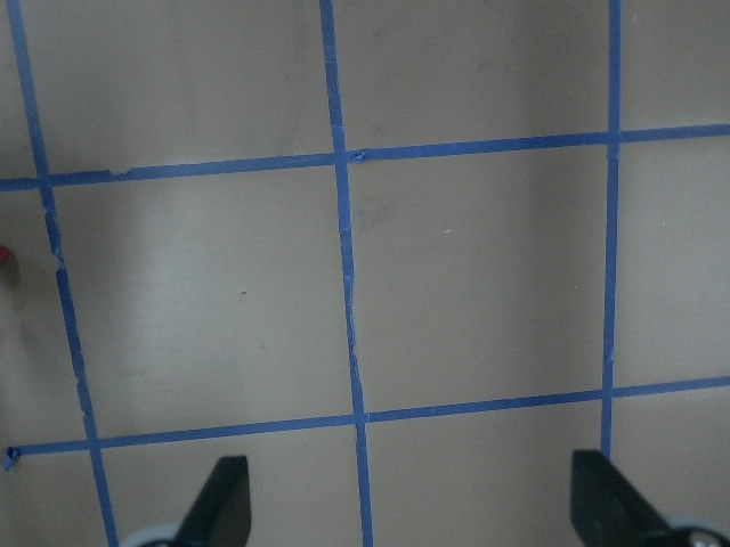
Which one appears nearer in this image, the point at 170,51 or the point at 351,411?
the point at 170,51

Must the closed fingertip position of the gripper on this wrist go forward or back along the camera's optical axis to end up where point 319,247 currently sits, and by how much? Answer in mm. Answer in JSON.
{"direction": "forward", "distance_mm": 299}

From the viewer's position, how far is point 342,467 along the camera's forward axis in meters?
0.504

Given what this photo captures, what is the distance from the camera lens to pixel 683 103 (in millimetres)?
454

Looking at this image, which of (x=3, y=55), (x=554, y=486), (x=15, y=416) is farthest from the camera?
(x=554, y=486)

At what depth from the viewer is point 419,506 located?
1.700 ft

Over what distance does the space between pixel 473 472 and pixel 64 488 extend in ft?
1.264

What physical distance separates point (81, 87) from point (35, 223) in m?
0.119

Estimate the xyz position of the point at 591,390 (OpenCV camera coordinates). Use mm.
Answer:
(214, 110, 504)

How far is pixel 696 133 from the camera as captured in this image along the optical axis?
1.509ft

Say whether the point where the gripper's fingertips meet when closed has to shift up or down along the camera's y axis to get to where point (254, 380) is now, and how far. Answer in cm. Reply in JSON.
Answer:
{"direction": "down", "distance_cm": 3.7}

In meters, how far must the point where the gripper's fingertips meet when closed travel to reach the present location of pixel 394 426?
0.349

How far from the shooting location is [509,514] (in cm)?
52.6

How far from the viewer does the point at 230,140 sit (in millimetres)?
436

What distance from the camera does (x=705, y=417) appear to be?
20.40 inches

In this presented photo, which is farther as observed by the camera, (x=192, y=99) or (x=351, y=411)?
(x=351, y=411)

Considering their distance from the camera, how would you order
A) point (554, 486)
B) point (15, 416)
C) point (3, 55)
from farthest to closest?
1. point (554, 486)
2. point (15, 416)
3. point (3, 55)

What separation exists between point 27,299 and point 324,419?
0.912ft

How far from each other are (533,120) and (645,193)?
0.401 feet

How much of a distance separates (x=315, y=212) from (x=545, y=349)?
24.7cm

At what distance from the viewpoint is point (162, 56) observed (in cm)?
41.9

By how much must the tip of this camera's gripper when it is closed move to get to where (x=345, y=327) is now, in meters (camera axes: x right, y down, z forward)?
(-0.032, -0.011, 0.315)

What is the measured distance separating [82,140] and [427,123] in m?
0.281

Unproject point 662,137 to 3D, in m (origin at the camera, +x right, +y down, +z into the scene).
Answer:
(0.257, -0.120, 0.459)

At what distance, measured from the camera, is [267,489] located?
1.654 feet

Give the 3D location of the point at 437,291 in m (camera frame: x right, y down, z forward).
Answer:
(0.063, 0.014, 0.474)
